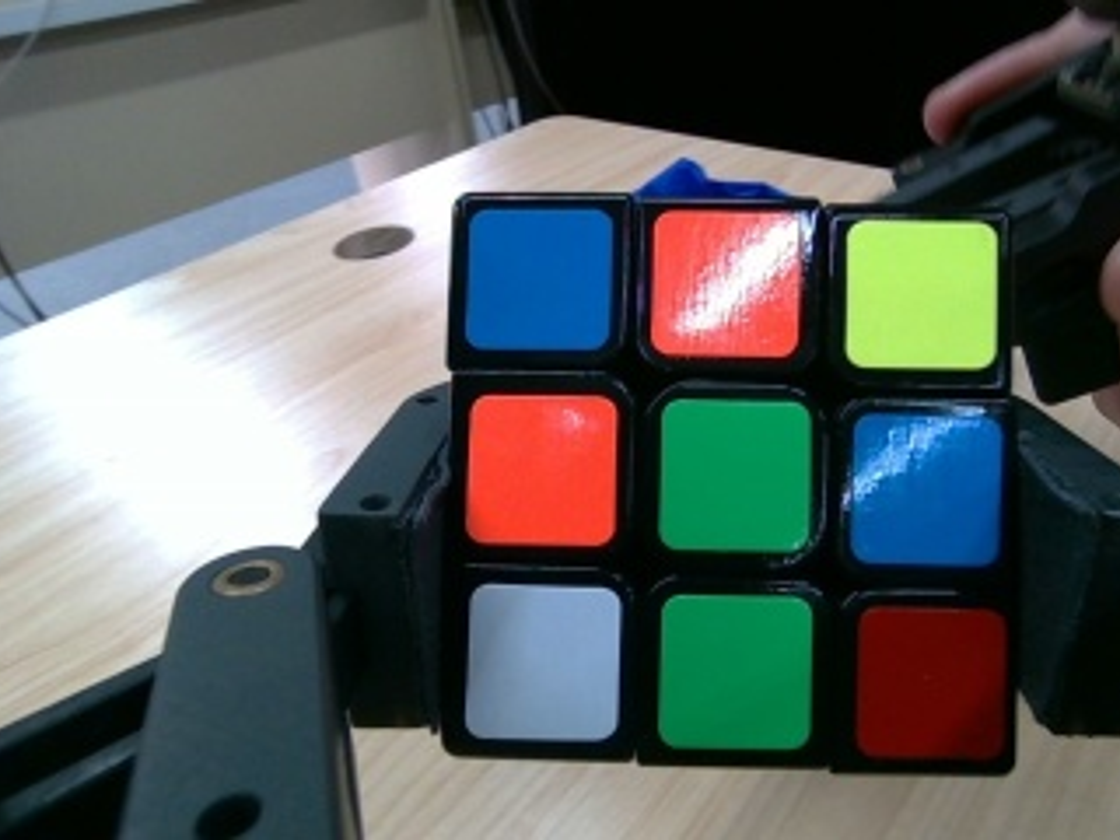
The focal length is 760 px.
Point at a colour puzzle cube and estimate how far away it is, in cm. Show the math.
Location: (729, 551)
Edge pixels: (725, 765), (737, 202)
Span in the image = √((737 - 725)² + (765 - 202)²) = 563 px
True span ≈ 6.2 cm
Depth = focal length · true span / span in the image = 760 · 6.2 / 563 = 8.4 cm
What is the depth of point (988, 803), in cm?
17.6
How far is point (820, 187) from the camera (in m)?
0.47
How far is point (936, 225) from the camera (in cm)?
8.2
